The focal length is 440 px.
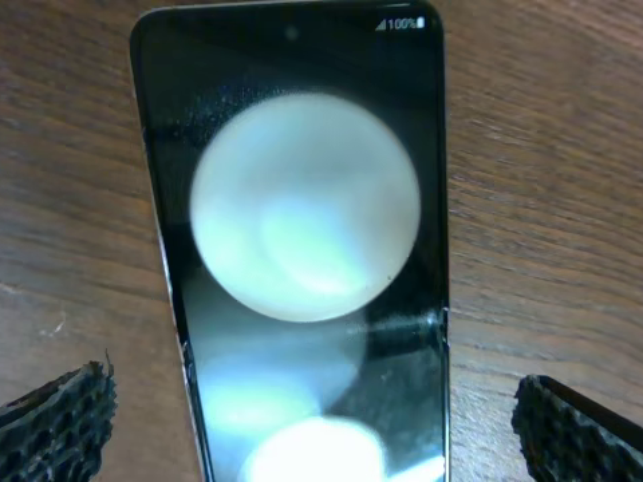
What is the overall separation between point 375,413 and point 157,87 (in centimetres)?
10.5

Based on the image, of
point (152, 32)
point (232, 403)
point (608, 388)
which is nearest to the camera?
point (152, 32)

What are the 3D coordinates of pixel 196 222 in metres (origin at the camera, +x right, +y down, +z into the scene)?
(-0.031, -0.005, 0.109)

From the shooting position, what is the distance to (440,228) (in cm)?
12.0

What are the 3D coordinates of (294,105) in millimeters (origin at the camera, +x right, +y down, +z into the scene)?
(-7, -33, 105)

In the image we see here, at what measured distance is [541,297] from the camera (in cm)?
13.6

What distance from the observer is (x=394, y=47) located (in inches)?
4.20

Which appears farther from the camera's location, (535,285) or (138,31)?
(535,285)

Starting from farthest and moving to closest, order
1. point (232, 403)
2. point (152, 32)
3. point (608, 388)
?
point (608, 388), point (232, 403), point (152, 32)

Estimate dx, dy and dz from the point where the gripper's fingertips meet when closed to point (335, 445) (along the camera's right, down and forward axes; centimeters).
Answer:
(0.4, 2.6, 3.2)

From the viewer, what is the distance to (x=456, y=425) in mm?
141

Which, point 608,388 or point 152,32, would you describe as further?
point 608,388

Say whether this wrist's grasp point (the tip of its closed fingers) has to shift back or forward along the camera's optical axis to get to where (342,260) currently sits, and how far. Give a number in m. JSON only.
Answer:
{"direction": "forward", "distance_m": 0.019}

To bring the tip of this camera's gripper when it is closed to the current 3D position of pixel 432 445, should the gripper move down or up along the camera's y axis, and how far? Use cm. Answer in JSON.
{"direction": "down", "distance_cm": 3.0}

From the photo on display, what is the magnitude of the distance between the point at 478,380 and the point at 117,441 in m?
0.112

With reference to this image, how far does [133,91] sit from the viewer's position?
10.9 cm

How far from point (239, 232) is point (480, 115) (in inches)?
2.92

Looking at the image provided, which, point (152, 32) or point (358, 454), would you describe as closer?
point (152, 32)

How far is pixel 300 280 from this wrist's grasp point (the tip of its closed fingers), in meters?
0.031

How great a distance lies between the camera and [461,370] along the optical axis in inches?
5.40

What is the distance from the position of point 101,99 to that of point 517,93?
11.1cm

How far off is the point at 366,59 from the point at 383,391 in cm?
9.1

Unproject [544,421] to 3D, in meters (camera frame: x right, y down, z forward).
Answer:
(0.046, 0.038, 0.089)

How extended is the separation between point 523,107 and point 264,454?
124mm

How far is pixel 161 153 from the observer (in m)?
0.105

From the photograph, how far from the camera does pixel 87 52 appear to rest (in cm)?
10.6

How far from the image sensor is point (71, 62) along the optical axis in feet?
0.348
